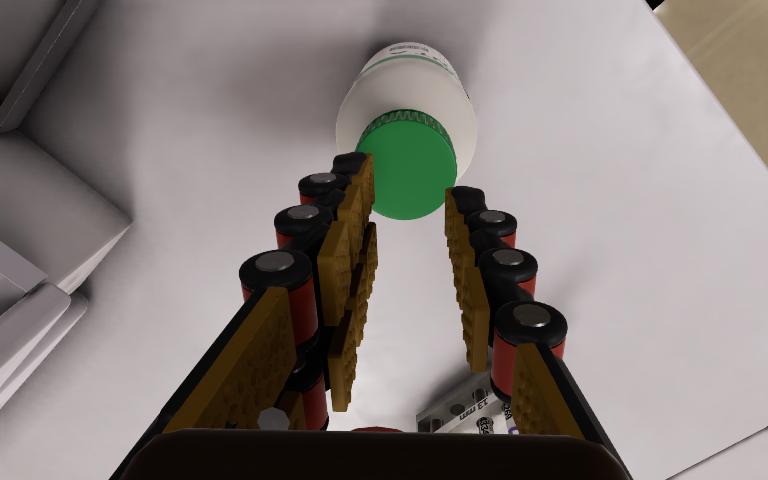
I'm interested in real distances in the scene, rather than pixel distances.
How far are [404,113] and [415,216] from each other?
0.156 feet

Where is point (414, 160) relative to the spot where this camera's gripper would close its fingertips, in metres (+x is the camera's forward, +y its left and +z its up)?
(0.061, -0.005, 0.034)

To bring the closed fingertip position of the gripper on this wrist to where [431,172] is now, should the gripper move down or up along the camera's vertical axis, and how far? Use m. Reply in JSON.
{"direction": "up", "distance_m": 0.029}

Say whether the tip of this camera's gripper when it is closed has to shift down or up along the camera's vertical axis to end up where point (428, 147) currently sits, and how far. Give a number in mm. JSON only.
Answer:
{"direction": "up", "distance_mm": 39}

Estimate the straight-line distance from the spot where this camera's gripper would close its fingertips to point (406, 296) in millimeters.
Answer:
322

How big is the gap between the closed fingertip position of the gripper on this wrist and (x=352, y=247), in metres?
0.037

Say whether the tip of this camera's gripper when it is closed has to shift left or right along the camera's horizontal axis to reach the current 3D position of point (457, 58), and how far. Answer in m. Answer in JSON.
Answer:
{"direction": "right", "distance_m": 0.048}

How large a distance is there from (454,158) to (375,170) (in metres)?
0.036

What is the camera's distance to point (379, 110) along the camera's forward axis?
0.258 metres

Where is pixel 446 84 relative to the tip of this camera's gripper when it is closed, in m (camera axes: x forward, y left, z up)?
(0.100, -0.024, 0.079)

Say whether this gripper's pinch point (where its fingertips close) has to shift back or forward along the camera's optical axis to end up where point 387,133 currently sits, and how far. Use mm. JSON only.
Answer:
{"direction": "forward", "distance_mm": 56}

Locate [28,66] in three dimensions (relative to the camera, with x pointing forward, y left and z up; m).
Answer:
(0.384, 0.266, 0.130)

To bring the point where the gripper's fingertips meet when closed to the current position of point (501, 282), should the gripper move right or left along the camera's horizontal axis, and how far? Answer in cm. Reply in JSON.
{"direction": "right", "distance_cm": 2.0}

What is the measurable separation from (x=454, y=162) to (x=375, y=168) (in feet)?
0.117

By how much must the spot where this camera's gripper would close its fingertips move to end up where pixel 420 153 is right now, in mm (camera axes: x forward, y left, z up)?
(59, -8, 37)

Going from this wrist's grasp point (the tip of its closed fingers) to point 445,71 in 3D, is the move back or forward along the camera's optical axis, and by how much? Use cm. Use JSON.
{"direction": "forward", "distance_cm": 11.6}

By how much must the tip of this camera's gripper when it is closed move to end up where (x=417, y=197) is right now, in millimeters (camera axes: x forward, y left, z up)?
(68, -7, 18)

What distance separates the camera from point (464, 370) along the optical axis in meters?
0.520

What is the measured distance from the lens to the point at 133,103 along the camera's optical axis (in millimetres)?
418

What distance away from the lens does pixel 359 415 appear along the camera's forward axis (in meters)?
0.554
